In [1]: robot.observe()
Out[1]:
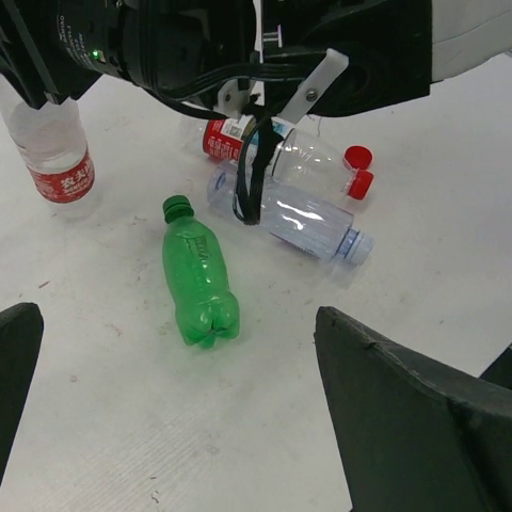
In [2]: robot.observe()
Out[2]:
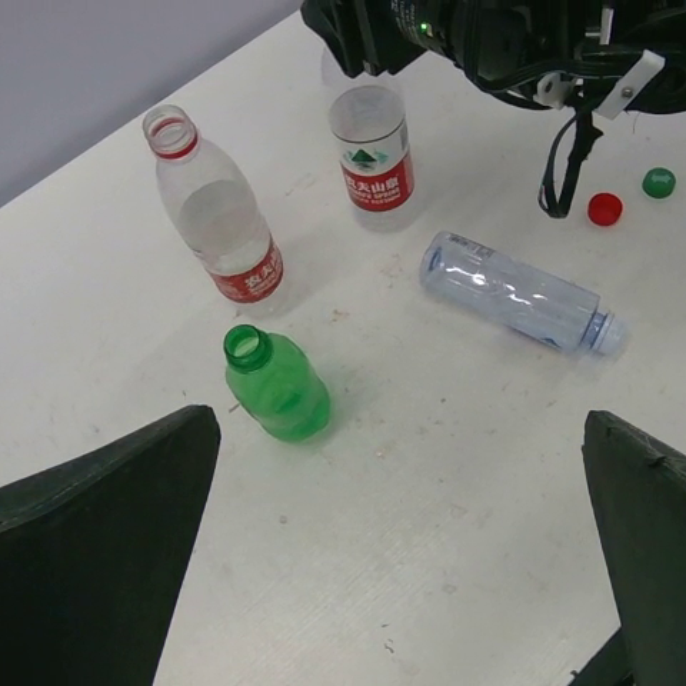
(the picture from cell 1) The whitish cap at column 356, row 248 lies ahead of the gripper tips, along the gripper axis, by 22 cm.
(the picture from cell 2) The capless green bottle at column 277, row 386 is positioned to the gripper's left.
